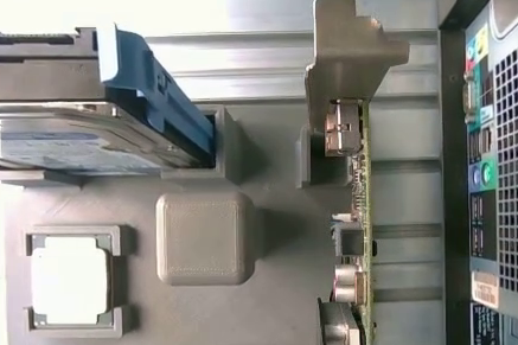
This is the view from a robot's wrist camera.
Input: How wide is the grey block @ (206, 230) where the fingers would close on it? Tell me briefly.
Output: Around 3.2 cm across.
